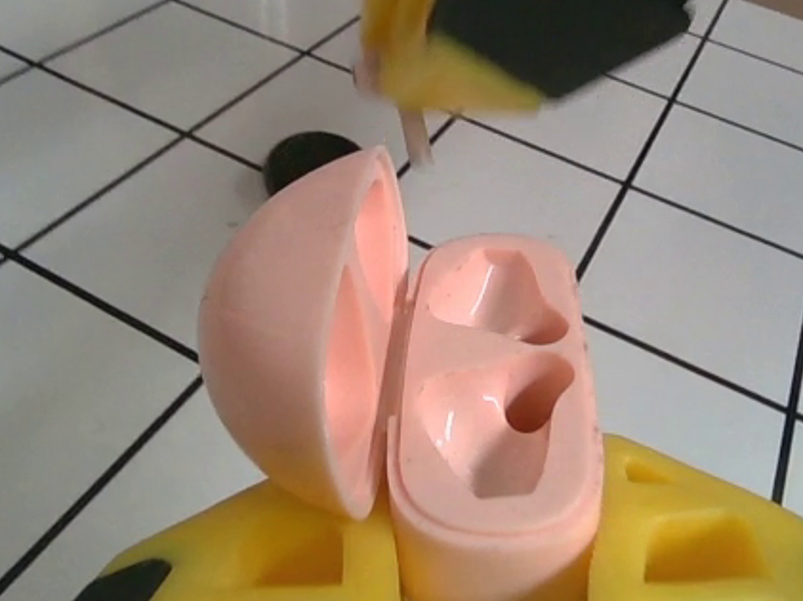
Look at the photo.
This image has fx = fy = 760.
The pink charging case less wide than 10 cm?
yes
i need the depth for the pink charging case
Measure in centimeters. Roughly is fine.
7
